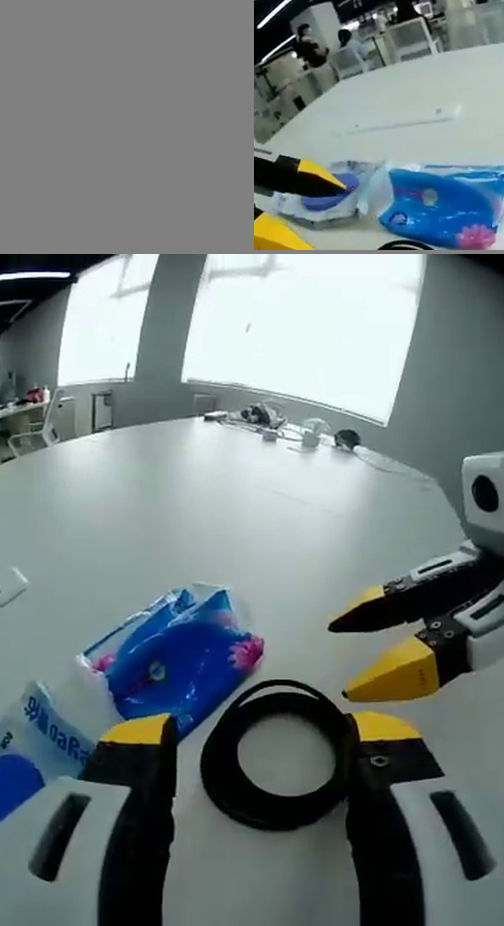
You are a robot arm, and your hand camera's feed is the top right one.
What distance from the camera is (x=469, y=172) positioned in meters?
0.25

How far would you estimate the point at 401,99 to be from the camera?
573 millimetres

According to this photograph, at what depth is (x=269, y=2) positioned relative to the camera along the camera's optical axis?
13.516ft

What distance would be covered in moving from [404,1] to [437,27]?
1.969ft

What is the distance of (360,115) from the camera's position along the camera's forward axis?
0.60 m

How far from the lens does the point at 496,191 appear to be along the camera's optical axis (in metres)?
0.18

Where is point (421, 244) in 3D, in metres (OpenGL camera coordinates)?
(0.038, -0.112, -0.192)

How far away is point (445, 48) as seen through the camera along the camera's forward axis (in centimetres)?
280.7

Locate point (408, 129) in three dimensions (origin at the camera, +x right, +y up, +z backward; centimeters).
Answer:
(5.4, -0.8, -42.0)

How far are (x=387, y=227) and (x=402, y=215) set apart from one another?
0.02 meters

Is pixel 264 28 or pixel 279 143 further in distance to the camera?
pixel 264 28

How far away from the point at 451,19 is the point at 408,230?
1497 mm

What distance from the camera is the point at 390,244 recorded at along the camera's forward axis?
20.4cm

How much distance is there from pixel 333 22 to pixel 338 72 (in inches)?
124.43

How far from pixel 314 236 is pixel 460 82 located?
462mm

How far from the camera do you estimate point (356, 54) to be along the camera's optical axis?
2.94 m

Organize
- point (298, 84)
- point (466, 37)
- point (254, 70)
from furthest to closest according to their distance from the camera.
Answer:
point (254, 70) → point (298, 84) → point (466, 37)

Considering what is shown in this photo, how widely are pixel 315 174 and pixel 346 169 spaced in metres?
0.23

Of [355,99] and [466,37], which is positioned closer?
[355,99]

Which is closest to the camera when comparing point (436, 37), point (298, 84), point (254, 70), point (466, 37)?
point (466, 37)

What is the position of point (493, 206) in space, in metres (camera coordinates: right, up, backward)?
(0.102, -0.071, -0.176)

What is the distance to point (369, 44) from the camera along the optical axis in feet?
11.43

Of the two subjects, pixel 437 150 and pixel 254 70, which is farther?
pixel 254 70
